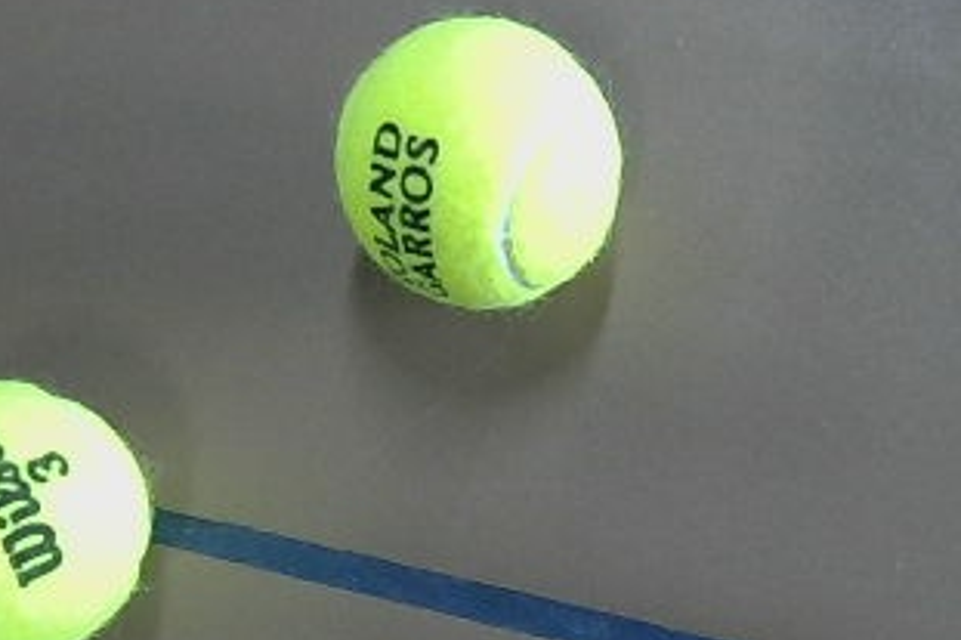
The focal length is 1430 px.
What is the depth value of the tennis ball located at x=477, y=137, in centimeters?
31.2
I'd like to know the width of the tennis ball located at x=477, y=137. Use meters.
0.065
